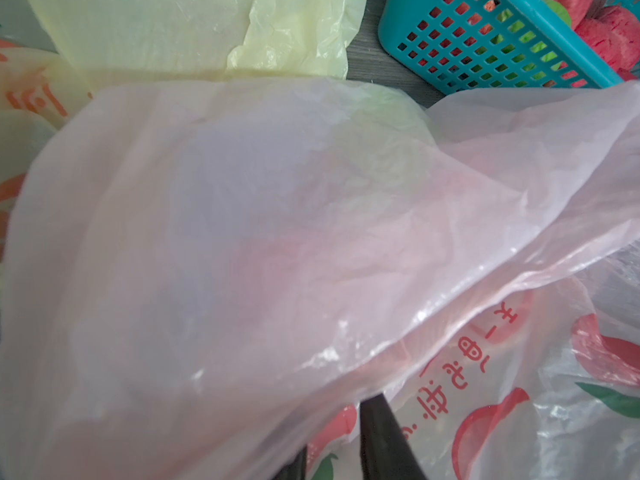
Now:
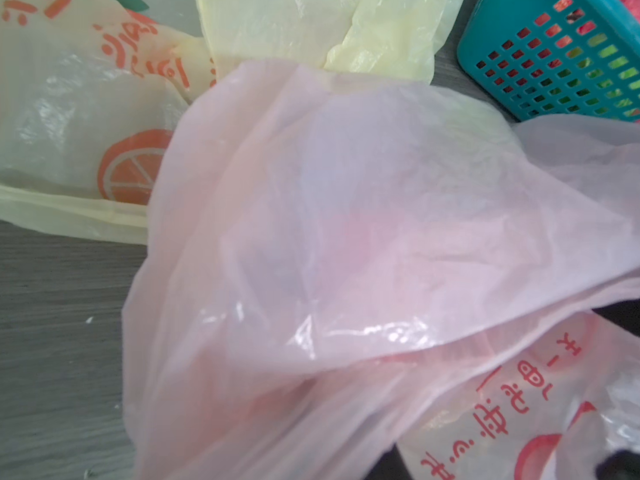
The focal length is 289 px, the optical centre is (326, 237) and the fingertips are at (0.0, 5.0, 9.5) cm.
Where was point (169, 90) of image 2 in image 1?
[39, 124]
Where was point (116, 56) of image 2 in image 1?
out of view
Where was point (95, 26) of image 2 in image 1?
out of view
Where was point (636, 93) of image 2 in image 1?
[548, 65]
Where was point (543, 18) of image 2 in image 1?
out of view
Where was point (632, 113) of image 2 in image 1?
[547, 83]
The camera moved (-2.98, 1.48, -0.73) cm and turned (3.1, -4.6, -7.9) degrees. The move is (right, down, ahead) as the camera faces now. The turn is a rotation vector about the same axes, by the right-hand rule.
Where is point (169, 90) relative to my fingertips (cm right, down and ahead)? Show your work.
In image 1: (39, 124)
Lens distortion: small
With the camera's turn undone = (39, 124) rotated by (-3.1, 4.6, 7.9) degrees = (102, 115)
Shift in x = 102 − 169 = -67 px
Pixels from centre = 102 − 326 = -224 px
Depth = (focal length × move right − pixels from centre × move ahead) ÷ shift = (289 × (-2.98) − (-224) × (-0.73)) ÷ (-67) = (-861.22 − 163.52) ÷ (-67) = -1024.74 ÷ (-67) = 15.3 cm
Right of the camera ≈ -8.4 cm
Down from the camera ≈ -7.3 cm
From the fingertips = (right, down, depth) − fingertips = (-8.4, -7.3, 15.3) − (0.0, 5.0, 9.5) = (-8.4, -12.3, 5.8) cm
Between the fingers? no
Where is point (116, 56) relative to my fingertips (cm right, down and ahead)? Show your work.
In image 1: out of view, so can't triangulate
Depth by eye ≈ 13.0 cm
Right of the camera ≈ -9.5 cm
Down from the camera ≈ -7.7 cm
From the fingertips = (right, down, depth) − fingertips = (-9.5, -7.7, 13.0) − (0.0, 5.0, 9.5) = (-9.5, -12.7, 3.5) cm
Between the fingers? no
